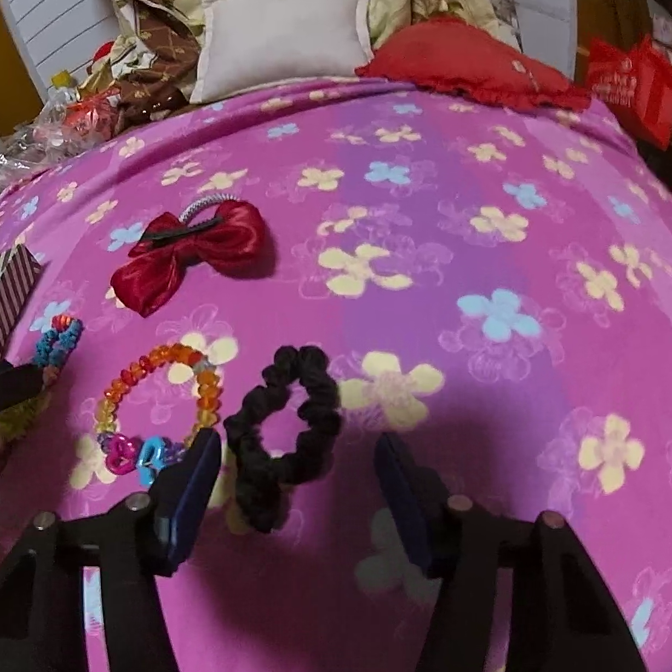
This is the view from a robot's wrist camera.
If the black scrunchie were moved to exactly where the red bow is, would it look bigger in the photo?
no
If a background remover erased everything farther away than the nearer of the red bow and the black scrunchie, would the red bow be erased?
yes
